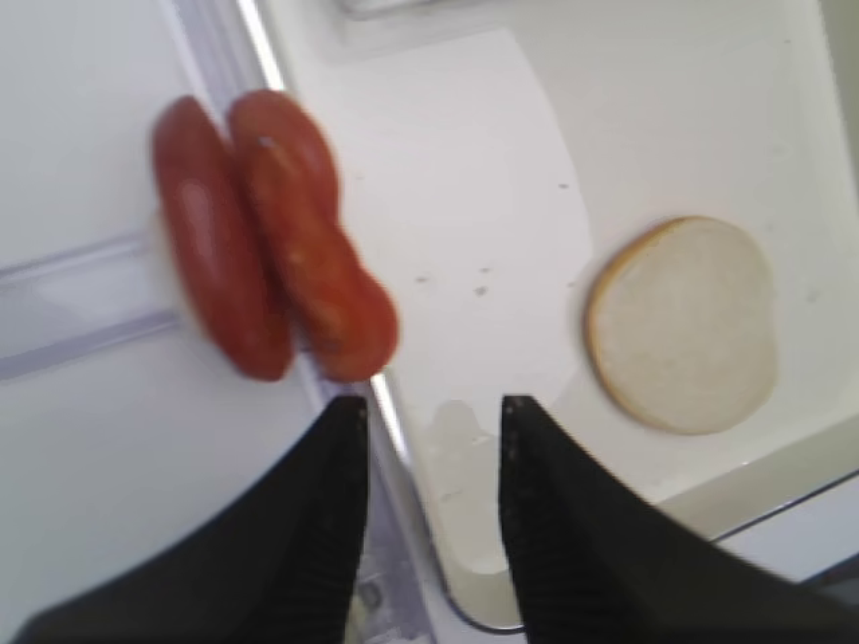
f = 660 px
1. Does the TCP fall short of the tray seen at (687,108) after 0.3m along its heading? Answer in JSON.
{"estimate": false}
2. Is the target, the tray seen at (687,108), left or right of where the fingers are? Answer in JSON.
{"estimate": "right"}
